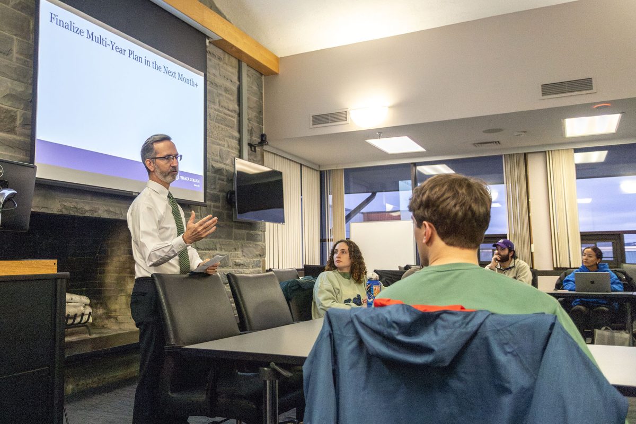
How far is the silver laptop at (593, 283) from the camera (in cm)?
457.8
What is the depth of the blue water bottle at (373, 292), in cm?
288.3
